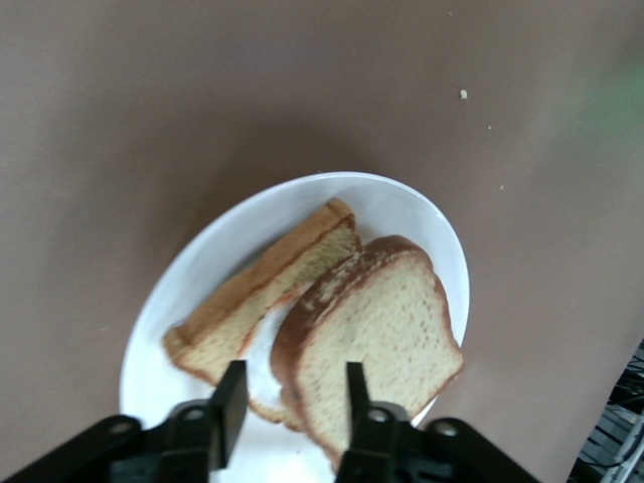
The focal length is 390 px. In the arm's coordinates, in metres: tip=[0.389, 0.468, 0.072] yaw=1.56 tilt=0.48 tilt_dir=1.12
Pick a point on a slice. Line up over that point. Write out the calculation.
Slice: at (376, 312)
Where the gripper would land: (284, 363)
Error right in the image ≈ 0.052 m
Error up in the image ≈ 0.012 m
Image right, in the arm's axes = (cos(yaw), sin(yaw)) = (cos(1.56), sin(1.56)) = (0.011, 1.000)
Image up, in the arm's axes = (-sin(yaw), cos(yaw)) = (-1.000, 0.011)
Move = error right * image right + error up * image up = 0.052 * (0.011, 1.000) + 0.012 * (-1.000, 0.011) = (-0.011, 0.052) m
New position = tip + move = (0.389, 0.468) + (-0.011, 0.052) = (0.378, 0.520) m
Distance to move = sqrt((-0.011)^2 + 0.052^2) = 0.053 m
Lined up before the move (within 0.02 m)? 0.053 >= 0.02, so no
